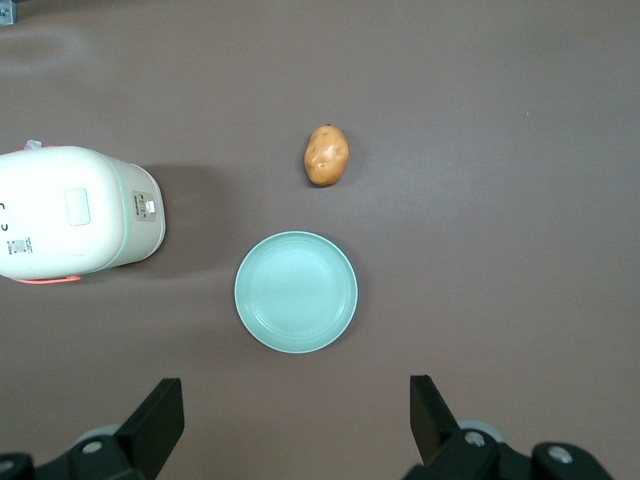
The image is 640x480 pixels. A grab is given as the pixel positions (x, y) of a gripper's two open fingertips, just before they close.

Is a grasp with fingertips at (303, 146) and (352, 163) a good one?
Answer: Yes

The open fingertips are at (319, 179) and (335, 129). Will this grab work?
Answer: No

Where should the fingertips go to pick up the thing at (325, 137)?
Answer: [[301, 148], [352, 166]]

